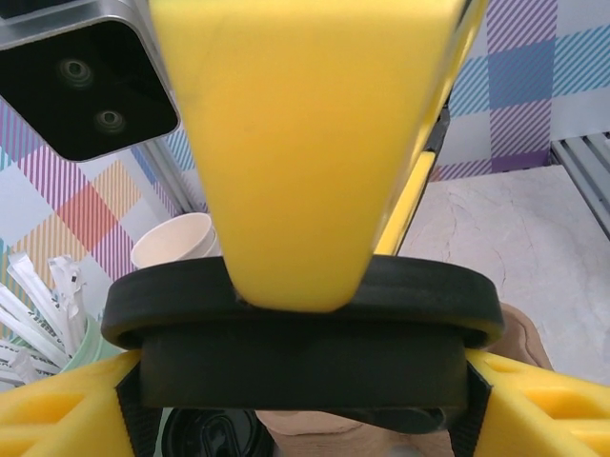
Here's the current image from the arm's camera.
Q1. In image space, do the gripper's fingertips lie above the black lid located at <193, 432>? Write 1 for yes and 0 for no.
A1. 1.

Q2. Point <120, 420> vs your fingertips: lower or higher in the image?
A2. Lower.

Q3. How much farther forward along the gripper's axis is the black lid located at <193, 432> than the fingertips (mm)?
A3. 153 millimeters.

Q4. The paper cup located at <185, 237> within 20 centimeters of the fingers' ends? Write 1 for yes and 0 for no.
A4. 0

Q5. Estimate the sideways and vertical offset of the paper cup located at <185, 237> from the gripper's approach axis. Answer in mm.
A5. Left by 114 millimeters, down by 99 millimeters.

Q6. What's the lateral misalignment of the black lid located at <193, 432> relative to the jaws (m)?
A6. Left by 0.096 meters.

